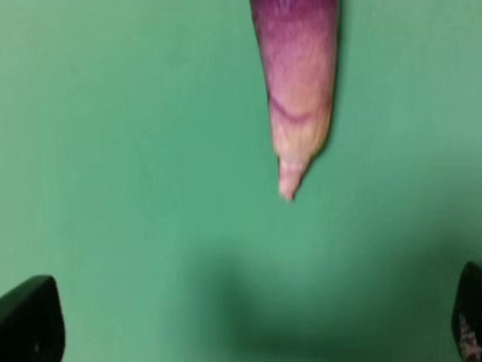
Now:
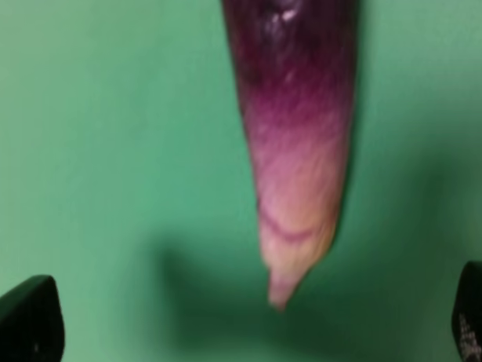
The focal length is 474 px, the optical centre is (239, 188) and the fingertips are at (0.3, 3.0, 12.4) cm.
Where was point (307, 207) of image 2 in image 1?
[306, 90]
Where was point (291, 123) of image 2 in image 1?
[292, 18]
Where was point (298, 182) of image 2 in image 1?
[298, 68]
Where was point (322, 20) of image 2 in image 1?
out of view
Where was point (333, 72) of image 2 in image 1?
out of view
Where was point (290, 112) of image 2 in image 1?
[291, 9]
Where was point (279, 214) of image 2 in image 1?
[285, 99]
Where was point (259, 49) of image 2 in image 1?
out of view
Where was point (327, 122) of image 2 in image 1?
[318, 18]
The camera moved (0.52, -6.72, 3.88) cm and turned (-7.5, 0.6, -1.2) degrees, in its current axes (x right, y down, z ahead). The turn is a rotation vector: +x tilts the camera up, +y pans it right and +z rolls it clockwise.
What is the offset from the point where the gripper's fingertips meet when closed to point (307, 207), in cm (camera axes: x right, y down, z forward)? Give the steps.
Match in image 1: (306, 90)
Lens distortion: small
Without the rotation = (306, 90) rotated by (7.5, -0.6, 1.2) degrees = (306, 25)
Shift in y = 25 − 207 = -182 px
Pixels from centre = 25 − 188 = -163 px
Depth = (focal length × move down − pixels from centre × move ahead) ÷ shift = (474 × (-6.72) − (-163) × 3.88) ÷ (-182) = (-3185.28 − (-632.44)) ÷ (-182) = -2552.84 ÷ (-182) = 14.0 cm
Right of the camera = (x − centre x) × depth ÷ focal length = (307 − 239) × 14.0 ÷ 474 = 2.0 cm
Down from the camera = (y − centre y) × depth ÷ focal length = (207 − 188) × 14.0 ÷ 474 = 0.6 cm
Offset = (right, down, depth) − fingertips = (2.0, 0.6, 14.0) − (0.3, 3.0, 12.4) = (1.7, -2.4, 1.6) cm
If I closed now, would that point be between the fingertips? no
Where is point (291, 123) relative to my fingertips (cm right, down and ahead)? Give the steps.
Match in image 1: (292, 18)
Lens distortion: small
Without the rotation = (292, 18) rotated by (7.5, -0.6, 1.2) degrees = (294, -54)
Shift in y = -54 − 123 = -177 px
Pixels from centre = -54 − 188 = -242 px
Depth = (focal length × move down − pixels from centre × move ahead) ÷ shift = (474 × (-6.72) − (-242) × 3.88) ÷ (-177) = (-3185.28 − (-938.96)) ÷ (-177) = -2246.32 ÷ (-177) = 12.7 cm
Right of the camera = (x − centre x) × depth ÷ focal length = (291 − 239) × 12.7 ÷ 474 = 1.4 cm
Down from the camera = (y − centre y) × depth ÷ focal length = (123 − 188) × 12.7 ÷ 474 = -1.7 cm
Offset = (right, down, depth) − fingertips = (1.4, -1.7, 12.7) − (0.3, 3.0, 12.4) = (1.1, -4.7, 0.3) cm
If I closed now, would that point be between the fingertips? no
